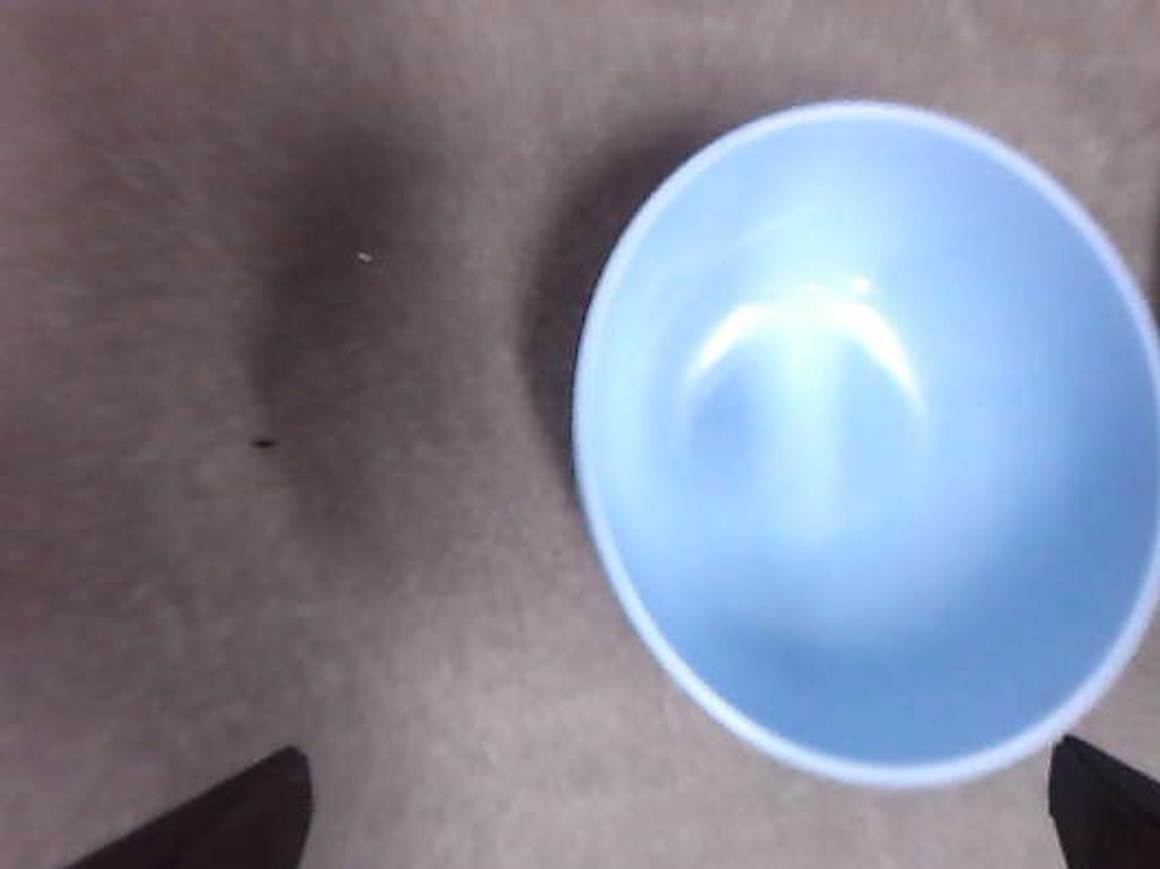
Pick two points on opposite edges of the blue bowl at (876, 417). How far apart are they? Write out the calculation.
Physical size ≈ 14.0 cm
Opposite edges: (876, 104), (876, 781)
Size in the image = 781 − 104 = 677 px
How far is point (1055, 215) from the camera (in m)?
0.227
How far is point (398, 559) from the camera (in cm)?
22.3
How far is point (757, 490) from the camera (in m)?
0.246
